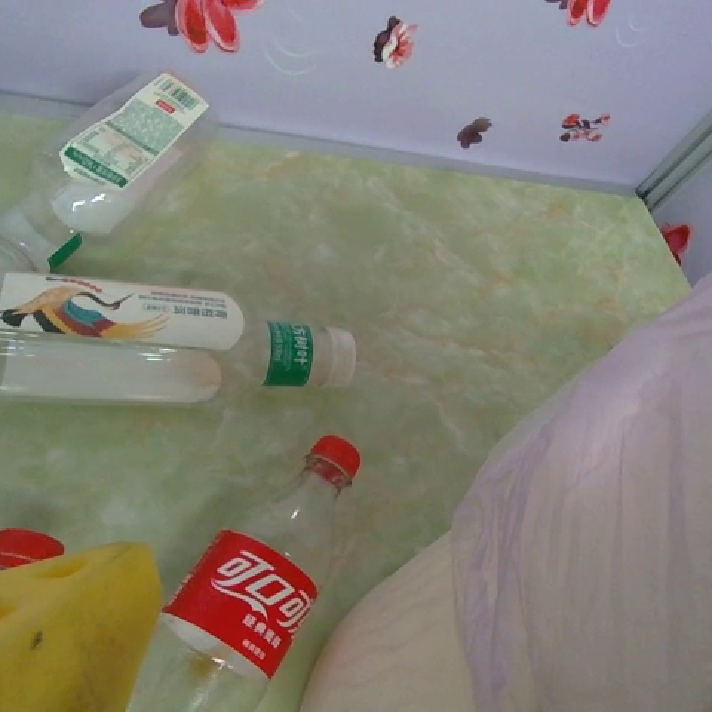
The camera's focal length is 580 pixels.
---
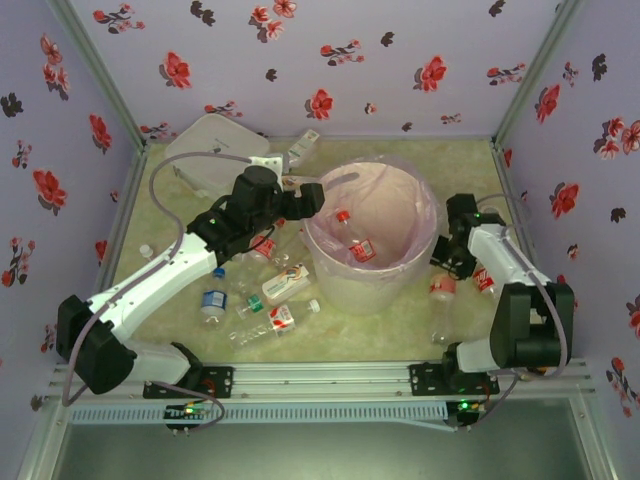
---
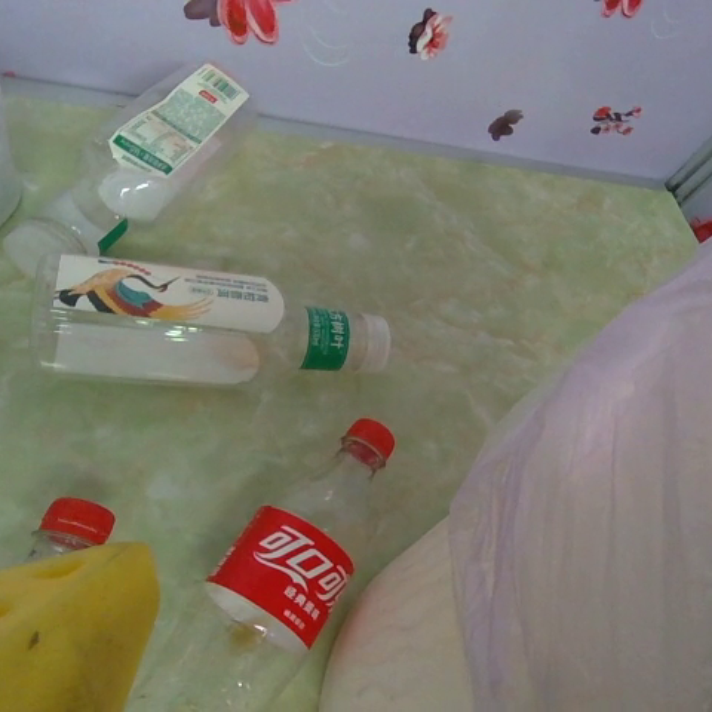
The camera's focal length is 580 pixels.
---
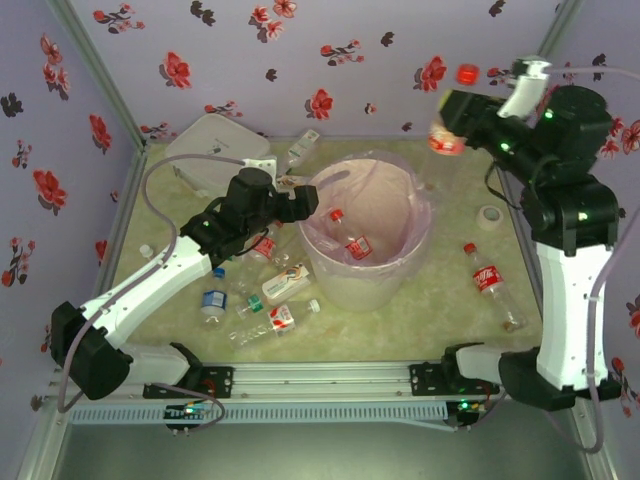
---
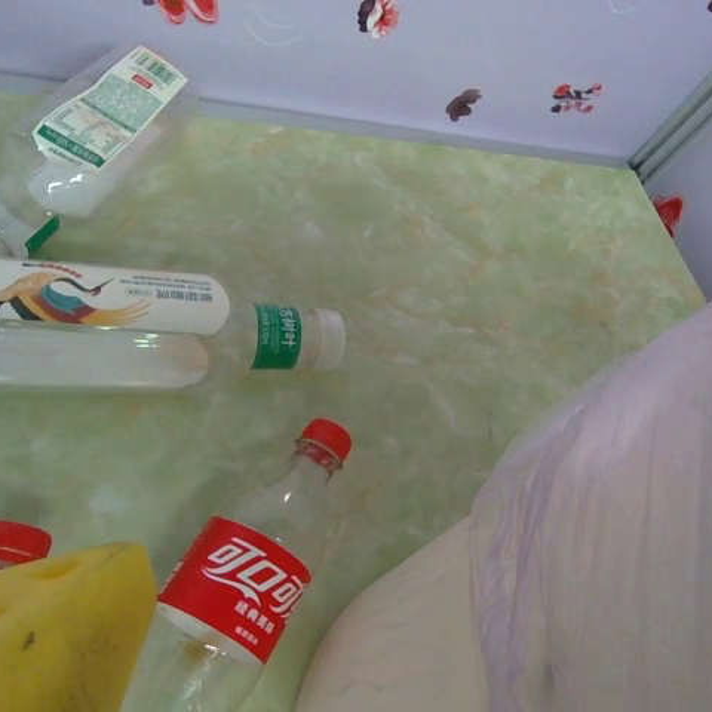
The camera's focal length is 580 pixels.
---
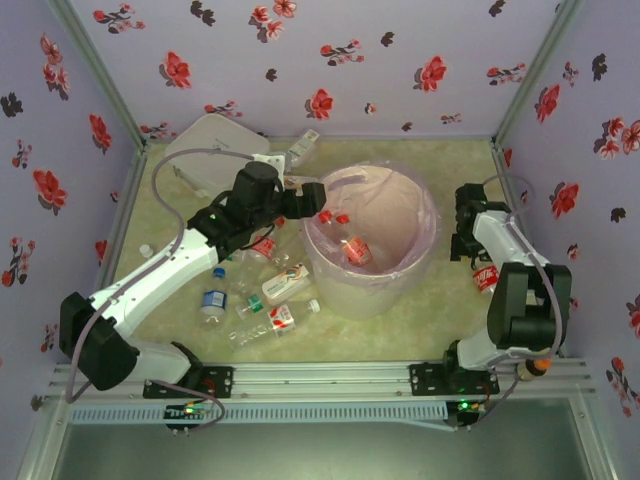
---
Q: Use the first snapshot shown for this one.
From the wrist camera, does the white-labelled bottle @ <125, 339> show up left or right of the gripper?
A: Left
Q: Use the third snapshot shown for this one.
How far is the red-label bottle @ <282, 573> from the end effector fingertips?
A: Roughly 21 centimeters
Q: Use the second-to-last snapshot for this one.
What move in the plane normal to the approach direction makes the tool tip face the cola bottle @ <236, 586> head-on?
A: 9 centimeters left; 15 centimeters down
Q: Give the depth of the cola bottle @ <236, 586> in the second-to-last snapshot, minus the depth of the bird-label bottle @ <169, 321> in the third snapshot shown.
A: -5 centimeters
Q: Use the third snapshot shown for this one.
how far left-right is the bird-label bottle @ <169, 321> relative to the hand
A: 14 centimeters left
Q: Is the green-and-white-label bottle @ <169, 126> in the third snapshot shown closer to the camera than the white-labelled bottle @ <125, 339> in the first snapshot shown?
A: No
